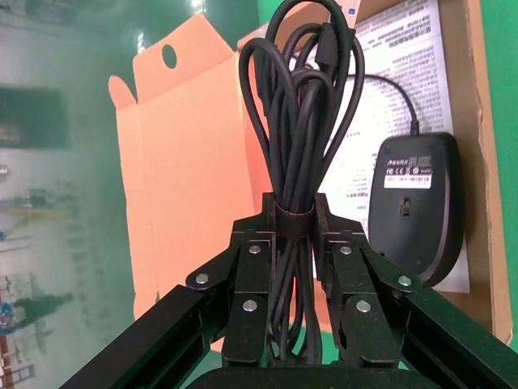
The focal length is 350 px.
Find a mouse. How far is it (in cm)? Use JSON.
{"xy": [415, 207], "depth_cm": 22.0}
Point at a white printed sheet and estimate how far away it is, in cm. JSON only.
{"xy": [409, 57], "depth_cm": 23.7}
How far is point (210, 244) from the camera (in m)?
0.399
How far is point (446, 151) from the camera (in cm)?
20.9
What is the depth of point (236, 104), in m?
0.346
